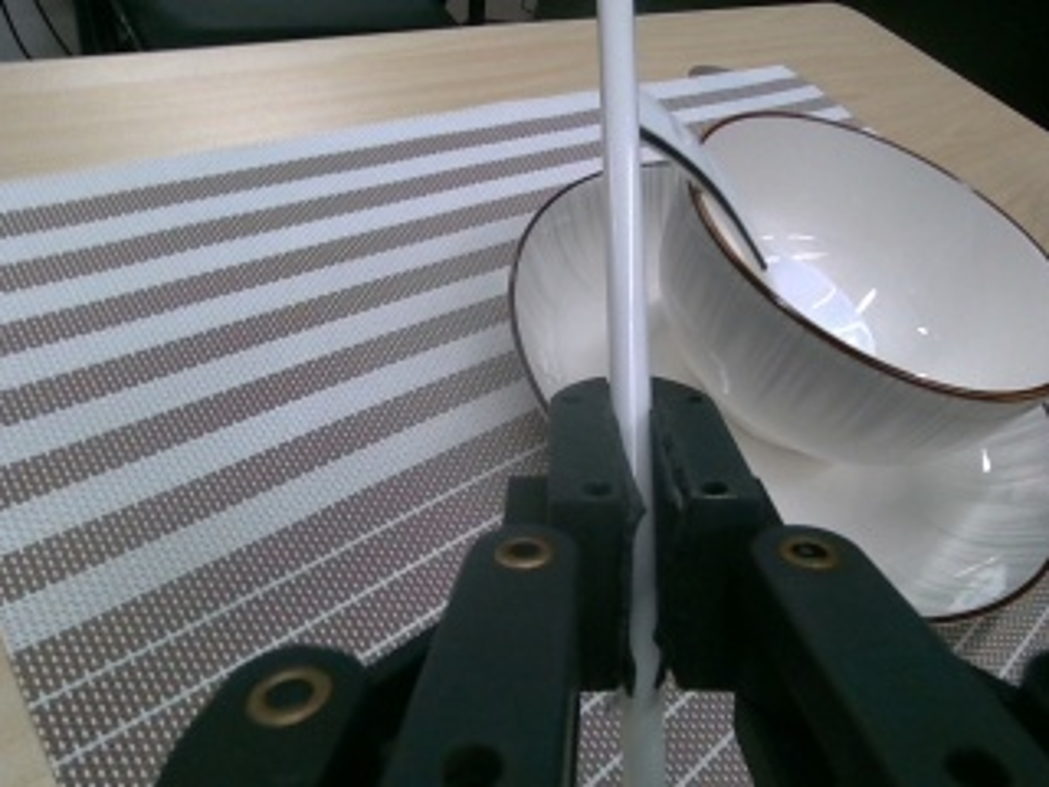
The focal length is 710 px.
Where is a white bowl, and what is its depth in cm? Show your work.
Position in the image: (821, 372)
Edges: (674, 215), (1040, 398)
Apparent span = √((1040 − 674)² + (398 − 215)²) = 409 px
Actual span ≈ 9.5 cm
Depth = focal length × actual span / apparent span = 710 × 9.5 / 409 = 16.5 cm
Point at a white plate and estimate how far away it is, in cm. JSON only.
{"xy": [955, 519], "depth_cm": 21.8}
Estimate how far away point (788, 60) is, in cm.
46.2
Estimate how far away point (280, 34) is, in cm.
76.6
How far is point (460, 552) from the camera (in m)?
0.181
